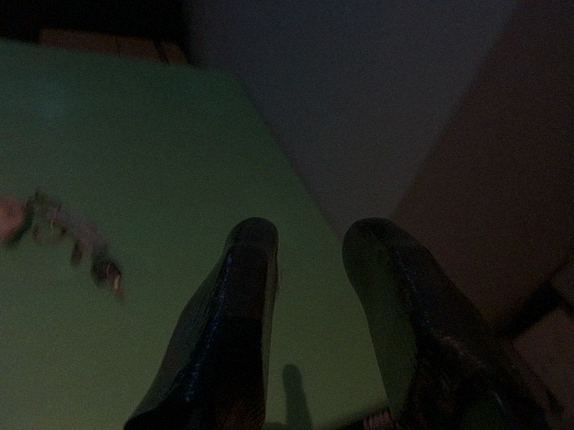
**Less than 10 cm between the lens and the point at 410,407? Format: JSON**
{"value": true}

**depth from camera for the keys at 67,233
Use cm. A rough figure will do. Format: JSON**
{"value_cm": 31}

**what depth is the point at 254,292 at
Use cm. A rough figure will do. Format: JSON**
{"value_cm": 7}

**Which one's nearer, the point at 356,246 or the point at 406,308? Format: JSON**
{"value": "point at 406,308"}

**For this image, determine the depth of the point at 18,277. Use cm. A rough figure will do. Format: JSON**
{"value_cm": 27}

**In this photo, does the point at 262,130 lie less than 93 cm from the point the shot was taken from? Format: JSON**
{"value": true}

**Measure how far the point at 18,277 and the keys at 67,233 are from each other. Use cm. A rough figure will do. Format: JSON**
{"value_cm": 5}

